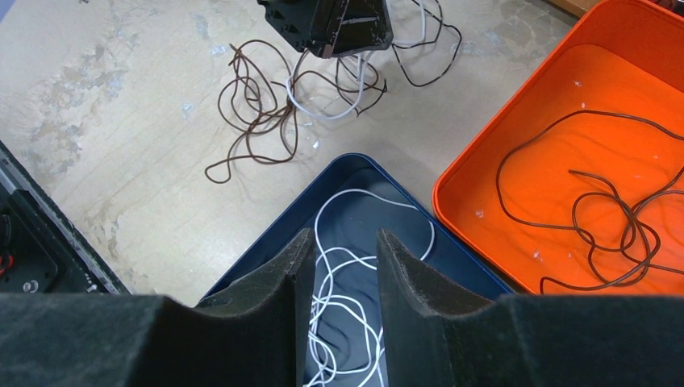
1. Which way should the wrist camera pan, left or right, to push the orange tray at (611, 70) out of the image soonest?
left
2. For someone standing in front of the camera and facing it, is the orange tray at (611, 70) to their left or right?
left
